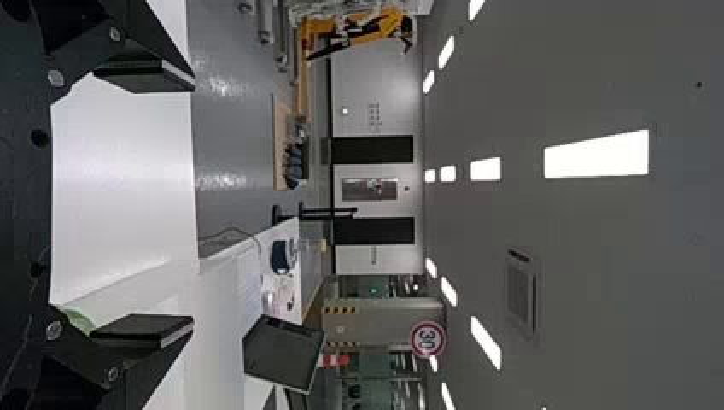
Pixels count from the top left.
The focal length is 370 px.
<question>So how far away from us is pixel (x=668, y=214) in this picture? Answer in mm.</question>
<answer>Around 1881 millimeters.</answer>
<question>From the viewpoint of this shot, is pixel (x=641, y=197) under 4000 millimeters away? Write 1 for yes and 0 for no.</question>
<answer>1</answer>
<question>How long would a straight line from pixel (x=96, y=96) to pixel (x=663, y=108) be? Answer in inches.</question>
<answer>roughly 96.4 inches</answer>
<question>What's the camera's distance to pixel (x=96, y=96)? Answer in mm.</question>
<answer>Pixel (x=96, y=96) sits about 439 millimeters away.</answer>
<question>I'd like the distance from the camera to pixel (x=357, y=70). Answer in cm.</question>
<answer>Depth: 824.0 centimeters.</answer>
